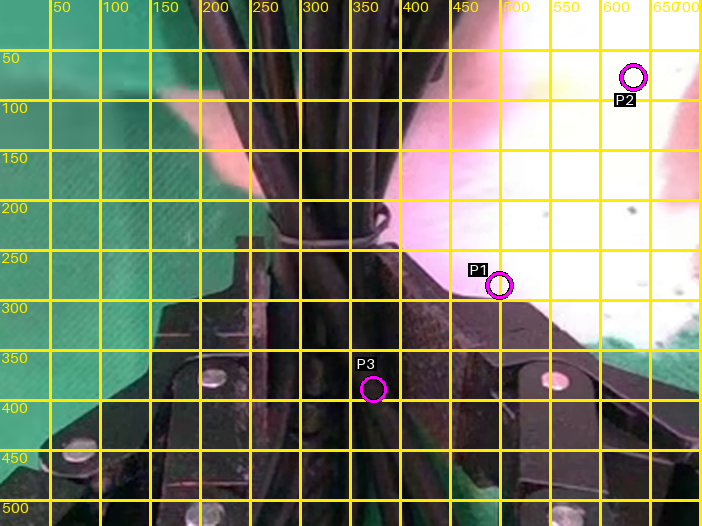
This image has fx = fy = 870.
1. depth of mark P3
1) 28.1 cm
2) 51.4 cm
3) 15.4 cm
3)
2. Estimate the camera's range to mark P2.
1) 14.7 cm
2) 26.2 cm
1)
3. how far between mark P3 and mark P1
3.1 cm.
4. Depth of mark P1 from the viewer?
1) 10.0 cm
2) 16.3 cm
2)
